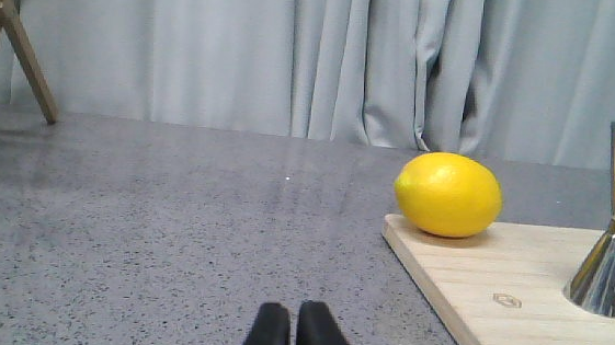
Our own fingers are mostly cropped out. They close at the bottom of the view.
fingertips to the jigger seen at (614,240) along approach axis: 20 centimeters
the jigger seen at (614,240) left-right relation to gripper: right
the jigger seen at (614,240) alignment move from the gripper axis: right by 20 centimeters, down by 8 centimeters
